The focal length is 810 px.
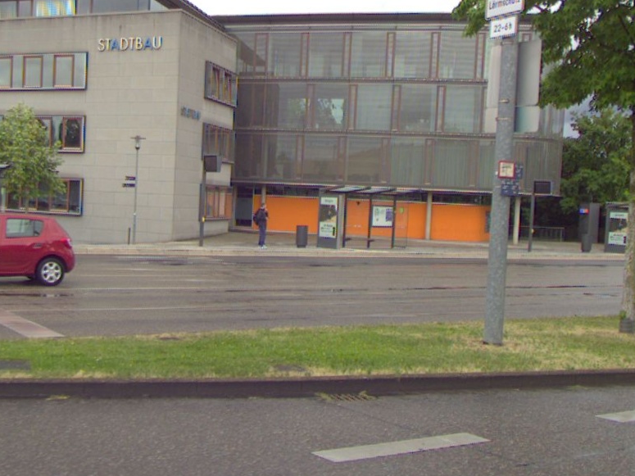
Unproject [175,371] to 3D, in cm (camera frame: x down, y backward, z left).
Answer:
(116, -720, 128)

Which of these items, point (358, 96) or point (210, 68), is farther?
point (358, 96)

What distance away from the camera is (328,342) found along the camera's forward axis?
9.41m

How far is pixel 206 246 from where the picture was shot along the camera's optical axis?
3004 centimetres

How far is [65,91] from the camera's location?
41530 millimetres

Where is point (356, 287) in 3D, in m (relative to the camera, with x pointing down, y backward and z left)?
(1.07, -18.74, -0.84)

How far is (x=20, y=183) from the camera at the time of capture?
34.9 m

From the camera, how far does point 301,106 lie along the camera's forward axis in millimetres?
53224

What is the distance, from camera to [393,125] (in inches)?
2065

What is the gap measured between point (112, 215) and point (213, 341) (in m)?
33.5

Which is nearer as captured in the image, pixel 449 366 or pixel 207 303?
pixel 449 366

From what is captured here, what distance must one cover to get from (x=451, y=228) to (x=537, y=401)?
47.4 m

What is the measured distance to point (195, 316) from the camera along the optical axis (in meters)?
12.1

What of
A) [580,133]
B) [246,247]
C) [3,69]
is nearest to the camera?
[246,247]

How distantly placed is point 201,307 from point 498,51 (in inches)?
236

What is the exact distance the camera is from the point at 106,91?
40.9 metres

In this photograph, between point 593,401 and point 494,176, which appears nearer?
point 593,401

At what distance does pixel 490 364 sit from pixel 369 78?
148ft

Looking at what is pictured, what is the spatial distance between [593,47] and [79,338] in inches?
331

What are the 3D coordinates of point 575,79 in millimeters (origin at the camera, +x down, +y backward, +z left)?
(-2150, -12182, -3580)

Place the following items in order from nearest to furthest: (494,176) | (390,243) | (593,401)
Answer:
1. (593,401)
2. (494,176)
3. (390,243)

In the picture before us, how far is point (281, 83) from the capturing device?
5275 cm

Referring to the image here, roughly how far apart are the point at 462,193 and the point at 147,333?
5307 cm
